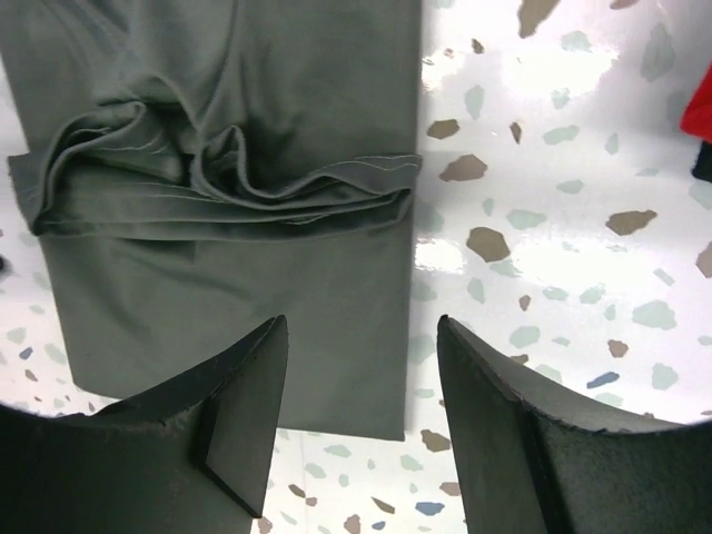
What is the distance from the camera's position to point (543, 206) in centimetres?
19.9

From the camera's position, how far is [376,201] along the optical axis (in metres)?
0.176

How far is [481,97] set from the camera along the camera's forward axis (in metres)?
0.187

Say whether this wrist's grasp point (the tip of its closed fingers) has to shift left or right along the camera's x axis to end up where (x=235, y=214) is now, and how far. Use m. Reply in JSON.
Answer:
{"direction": "left", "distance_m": 0.053}

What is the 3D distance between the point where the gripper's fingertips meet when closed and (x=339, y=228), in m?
0.050

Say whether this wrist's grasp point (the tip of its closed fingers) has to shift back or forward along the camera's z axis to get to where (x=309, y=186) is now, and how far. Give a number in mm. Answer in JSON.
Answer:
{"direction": "forward", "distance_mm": 27}

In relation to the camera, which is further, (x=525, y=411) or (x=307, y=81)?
(x=307, y=81)

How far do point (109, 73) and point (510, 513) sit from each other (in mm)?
226

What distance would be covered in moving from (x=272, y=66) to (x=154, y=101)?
0.053 metres

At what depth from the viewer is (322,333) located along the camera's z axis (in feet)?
0.818

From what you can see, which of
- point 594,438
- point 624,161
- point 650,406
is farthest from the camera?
point 650,406

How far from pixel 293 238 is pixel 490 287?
10.1 cm

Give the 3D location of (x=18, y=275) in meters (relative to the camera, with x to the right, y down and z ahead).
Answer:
(-0.228, 0.001, 0.284)

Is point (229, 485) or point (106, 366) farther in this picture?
point (106, 366)

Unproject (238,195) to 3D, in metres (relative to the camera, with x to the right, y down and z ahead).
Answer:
(-0.053, -0.033, 0.185)

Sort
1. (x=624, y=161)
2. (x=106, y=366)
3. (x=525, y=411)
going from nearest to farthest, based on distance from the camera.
(x=525, y=411) → (x=624, y=161) → (x=106, y=366)

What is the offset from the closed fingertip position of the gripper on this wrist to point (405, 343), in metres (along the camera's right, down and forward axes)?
(0.024, 0.020, 0.092)

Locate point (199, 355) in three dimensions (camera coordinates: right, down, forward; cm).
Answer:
(-10.0, 4.9, 26.4)

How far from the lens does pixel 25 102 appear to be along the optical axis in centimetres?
23.4

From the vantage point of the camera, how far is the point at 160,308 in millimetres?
258

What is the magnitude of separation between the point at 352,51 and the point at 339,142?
0.129ft

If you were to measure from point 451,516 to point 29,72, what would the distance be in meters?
0.357

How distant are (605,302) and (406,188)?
116 mm

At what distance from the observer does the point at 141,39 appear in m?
0.179

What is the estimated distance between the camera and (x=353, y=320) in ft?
0.796

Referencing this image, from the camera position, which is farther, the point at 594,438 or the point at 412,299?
the point at 412,299

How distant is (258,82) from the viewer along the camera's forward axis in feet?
0.636
